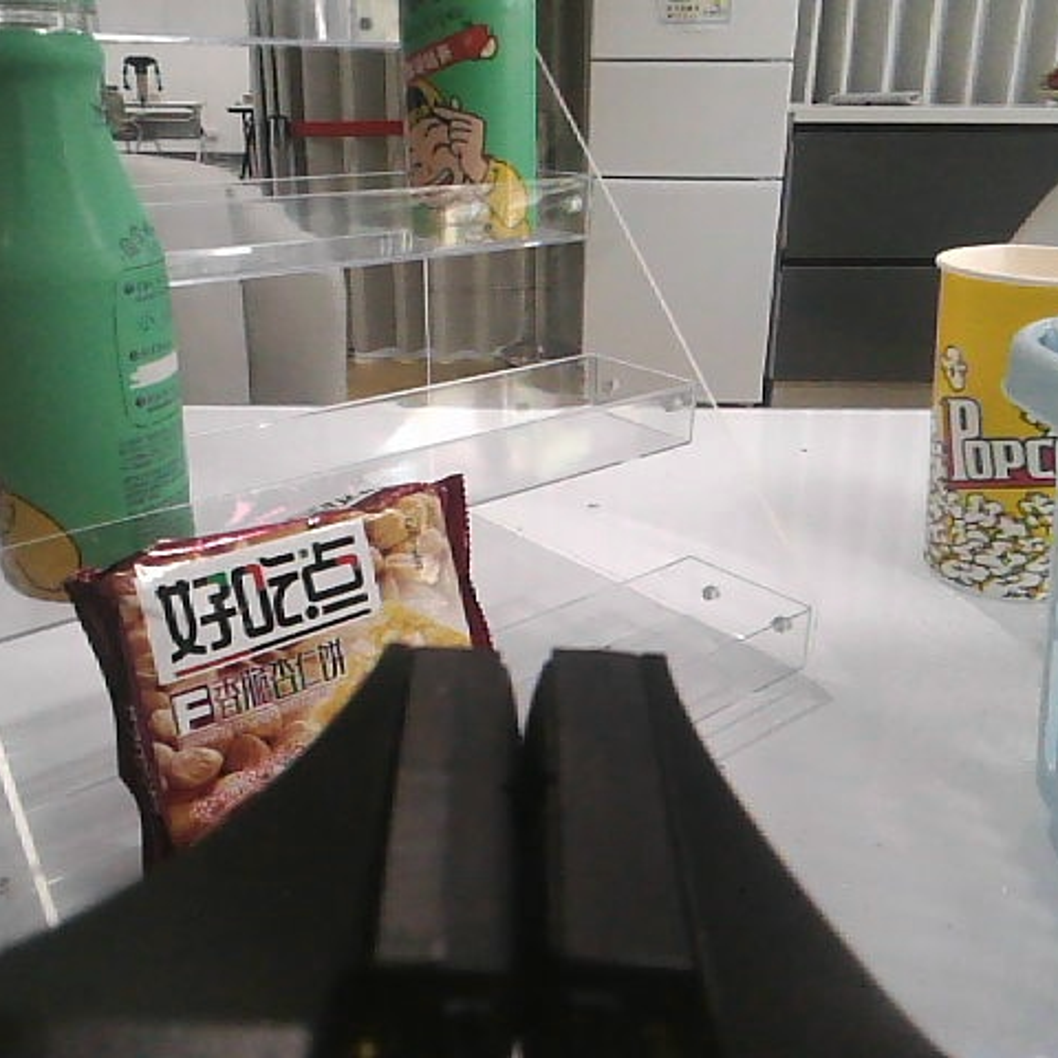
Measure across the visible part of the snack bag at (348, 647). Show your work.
True size: about 13.4 cm
Edge pixels: (115, 714), (479, 611)
Size in the image = sqrt((479 - 115)^2 + (714 - 611)^2) = 378 px
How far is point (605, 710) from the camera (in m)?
0.100
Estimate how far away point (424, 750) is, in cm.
9.2
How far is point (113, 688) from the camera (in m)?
0.336
